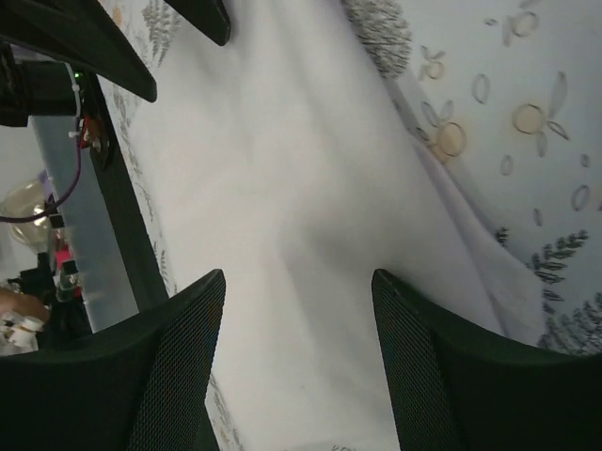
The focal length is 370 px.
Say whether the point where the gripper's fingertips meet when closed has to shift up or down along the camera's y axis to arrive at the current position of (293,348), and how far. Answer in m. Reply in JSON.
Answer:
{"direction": "down", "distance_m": 0.046}

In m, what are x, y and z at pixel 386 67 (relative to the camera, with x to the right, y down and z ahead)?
(0.032, -0.062, 0.140)

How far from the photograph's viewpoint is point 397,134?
14.2 centimetres

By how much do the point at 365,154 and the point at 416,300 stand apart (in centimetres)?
7.0

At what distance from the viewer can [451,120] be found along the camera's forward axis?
0.125 meters

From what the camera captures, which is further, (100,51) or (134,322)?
(100,51)

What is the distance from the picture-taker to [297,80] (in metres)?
0.173

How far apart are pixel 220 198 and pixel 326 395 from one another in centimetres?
13.0

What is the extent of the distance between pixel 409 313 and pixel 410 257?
49mm

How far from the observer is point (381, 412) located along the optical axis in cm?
16.9

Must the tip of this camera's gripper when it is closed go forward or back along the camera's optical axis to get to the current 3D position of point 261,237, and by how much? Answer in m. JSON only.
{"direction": "forward", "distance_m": 0.060}

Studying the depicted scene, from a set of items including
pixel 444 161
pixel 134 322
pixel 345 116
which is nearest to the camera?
pixel 134 322

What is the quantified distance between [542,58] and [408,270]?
8.1 centimetres

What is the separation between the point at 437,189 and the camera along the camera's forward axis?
0.134m

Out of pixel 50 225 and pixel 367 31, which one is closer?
pixel 367 31

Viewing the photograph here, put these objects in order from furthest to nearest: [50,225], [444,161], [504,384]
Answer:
[50,225] → [444,161] → [504,384]

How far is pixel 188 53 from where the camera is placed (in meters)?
0.245

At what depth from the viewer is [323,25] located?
158 millimetres

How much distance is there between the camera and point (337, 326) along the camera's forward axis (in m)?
0.180

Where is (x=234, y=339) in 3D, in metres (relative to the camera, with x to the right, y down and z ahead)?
(-0.043, 0.071, 0.240)

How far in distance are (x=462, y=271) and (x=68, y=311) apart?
1121mm

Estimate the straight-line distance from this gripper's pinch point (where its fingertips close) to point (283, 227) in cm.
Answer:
5.1

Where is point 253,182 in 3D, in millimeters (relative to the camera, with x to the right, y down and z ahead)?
(-27, -26, 207)

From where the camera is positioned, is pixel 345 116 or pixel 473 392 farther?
pixel 345 116

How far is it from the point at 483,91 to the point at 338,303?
0.352 ft

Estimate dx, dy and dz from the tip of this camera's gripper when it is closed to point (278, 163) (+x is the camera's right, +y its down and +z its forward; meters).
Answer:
(-0.010, -0.053, 0.041)

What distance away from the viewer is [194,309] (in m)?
0.107
